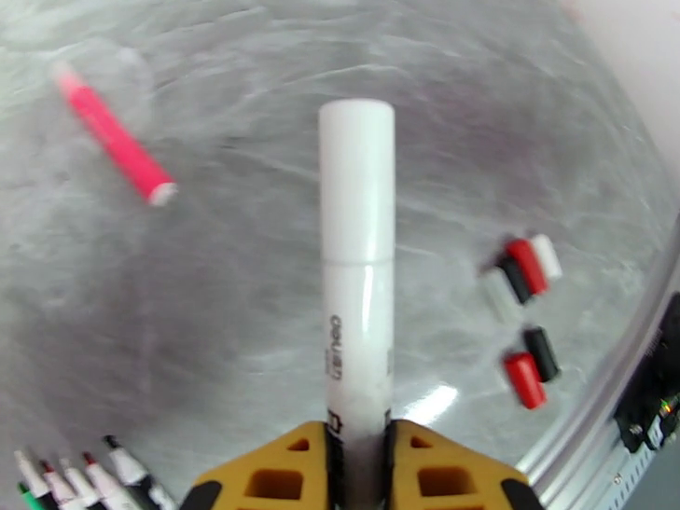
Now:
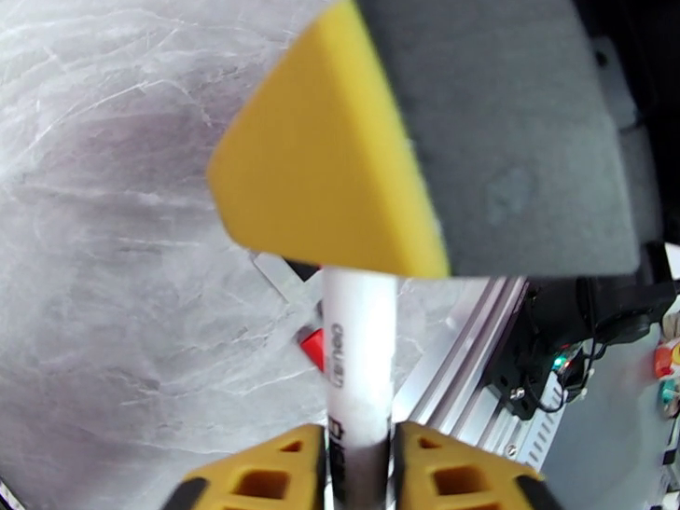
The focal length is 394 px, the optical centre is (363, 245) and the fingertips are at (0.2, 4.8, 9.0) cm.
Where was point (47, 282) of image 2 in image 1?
[261, 270]
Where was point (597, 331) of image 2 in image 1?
out of view
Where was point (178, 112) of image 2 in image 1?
[411, 106]
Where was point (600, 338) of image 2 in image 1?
out of view
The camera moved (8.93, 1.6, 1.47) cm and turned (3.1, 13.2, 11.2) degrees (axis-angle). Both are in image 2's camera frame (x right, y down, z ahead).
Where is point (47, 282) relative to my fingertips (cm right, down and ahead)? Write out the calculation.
Same point in image 1: (261, 270)
Lens distortion: too large to triangulate
Depth by eye ≈ 16.5 cm
Right of the camera ≈ -18.2 cm
Down from the camera ≈ 2.1 cm
Offset = (right, down, depth) - fingertips = (-18.2, 2.1, 16.5) - (0.2, 4.8, 9.0) = (-18.4, -2.7, 7.5) cm
Would the fingertips close on that exact spot? no
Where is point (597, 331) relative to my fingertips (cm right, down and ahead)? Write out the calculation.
Same point in image 1: out of view, so can't triangulate
Depth by eye ≈ 27.1 cm
Right of the camera ≈ 19.1 cm
Down from the camera ≈ 7.0 cm
Offset = (right, down, depth) - fingertips = (19.1, 7.0, 27.1) - (0.2, 4.8, 9.0) = (18.9, 2.2, 18.1) cm
Would the fingertips close on that exact spot? no
